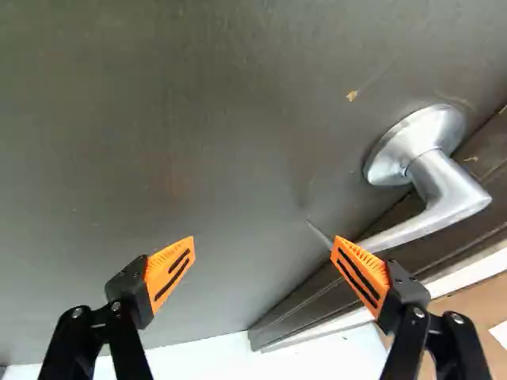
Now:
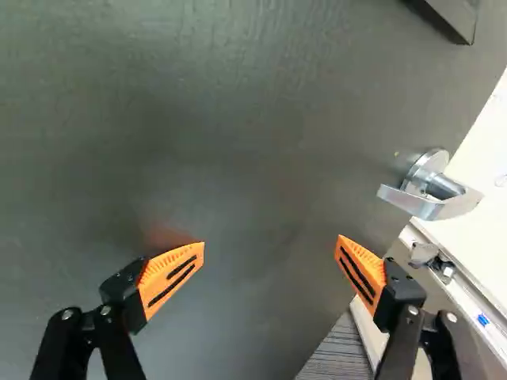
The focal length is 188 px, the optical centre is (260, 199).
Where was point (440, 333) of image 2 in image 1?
on the gripper
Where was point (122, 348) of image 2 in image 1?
on the gripper
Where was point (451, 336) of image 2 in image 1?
on the gripper
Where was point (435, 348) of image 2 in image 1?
on the gripper
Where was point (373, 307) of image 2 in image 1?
on the gripper
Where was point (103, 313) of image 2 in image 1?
on the gripper
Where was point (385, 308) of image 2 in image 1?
on the gripper
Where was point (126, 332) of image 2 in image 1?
on the gripper
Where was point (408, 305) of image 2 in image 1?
on the gripper
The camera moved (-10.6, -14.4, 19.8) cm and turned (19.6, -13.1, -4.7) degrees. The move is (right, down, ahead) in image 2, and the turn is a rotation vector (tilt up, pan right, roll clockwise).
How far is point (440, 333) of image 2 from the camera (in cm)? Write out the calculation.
Same point in image 1: it moves with the camera, so can't triangulate
Depth ~ 9.6 cm
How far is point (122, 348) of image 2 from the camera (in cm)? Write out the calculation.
Same point in image 1: it moves with the camera, so can't triangulate
Depth ~ 8.3 cm
